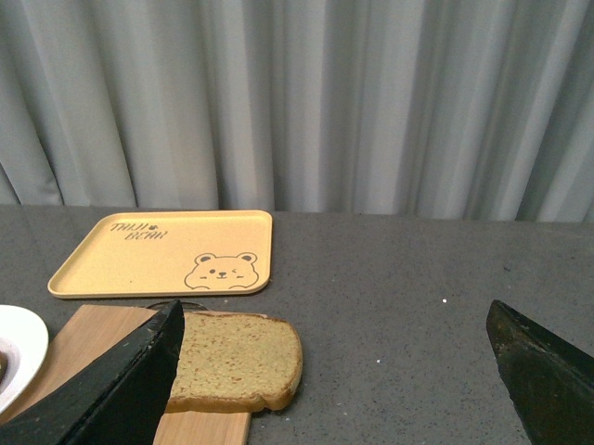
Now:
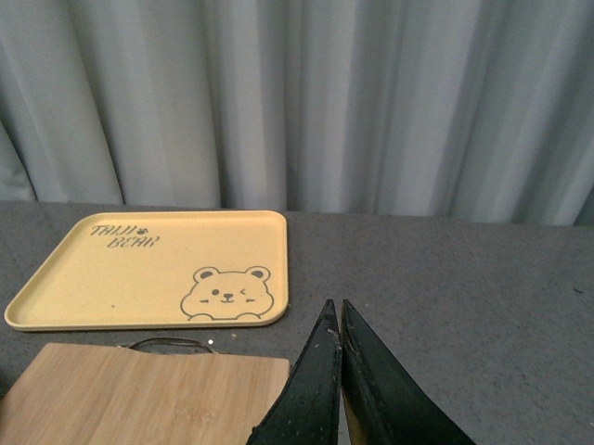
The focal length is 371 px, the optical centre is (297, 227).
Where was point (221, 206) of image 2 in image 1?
[218, 207]
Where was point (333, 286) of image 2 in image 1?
[307, 267]
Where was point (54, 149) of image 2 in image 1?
[81, 160]
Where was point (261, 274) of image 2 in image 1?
[249, 258]
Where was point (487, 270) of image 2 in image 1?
[436, 254]
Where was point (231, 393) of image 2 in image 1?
[222, 334]
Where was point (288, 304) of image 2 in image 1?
[269, 279]
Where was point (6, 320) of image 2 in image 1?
[50, 290]
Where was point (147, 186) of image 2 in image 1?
[156, 191]
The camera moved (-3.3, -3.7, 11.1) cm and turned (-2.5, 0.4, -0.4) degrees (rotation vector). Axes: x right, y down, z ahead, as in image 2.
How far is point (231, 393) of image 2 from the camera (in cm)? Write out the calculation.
Same point in image 1: (222, 334)
Lens distortion: small
Corrected for the turn = (222, 334) rotated by (2.5, -0.4, 0.4) degrees = (219, 316)
Shift in y = 316 - 393 = -77 px
Pixels from centre = 316 - 227 = 89 px
Depth = (focal length · move down - pixels from centre · move ahead) / shift = (371 · (-3.7) - 89 · 11.1) / (-77) = (-1372.7 - 987.9) / (-77) = -2360.6 / (-77) = 30.7 cm
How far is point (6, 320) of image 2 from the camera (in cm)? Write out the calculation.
Same point in image 1: (50, 290)
Lens distortion: small
Corrected for the turn = (50, 290) rotated by (2.5, -0.4, 0.4) degrees = (47, 272)
Shift in y = 272 - 320 = -48 px
Pixels from centre = 272 - 227 = 45 px
Depth = (focal length · move down - pixels from centre · move ahead) / shift = (371 · (-3.7) - 45 · 11.1) / (-48) = (-1372.7 - 499.5) / (-48) = -1872.2 / (-48) = 39.0 cm
